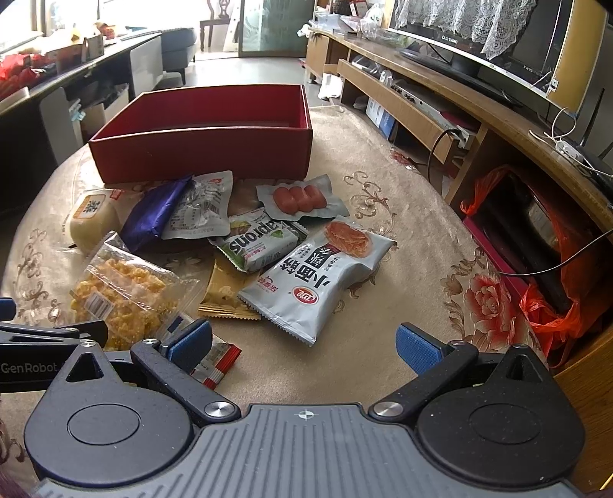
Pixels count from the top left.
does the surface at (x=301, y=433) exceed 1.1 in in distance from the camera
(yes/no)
Yes
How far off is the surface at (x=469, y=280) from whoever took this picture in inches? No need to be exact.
10
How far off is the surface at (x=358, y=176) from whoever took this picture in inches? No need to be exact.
14
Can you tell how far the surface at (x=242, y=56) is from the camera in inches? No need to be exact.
80
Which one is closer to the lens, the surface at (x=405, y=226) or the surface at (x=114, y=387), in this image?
surface at (x=114, y=387)
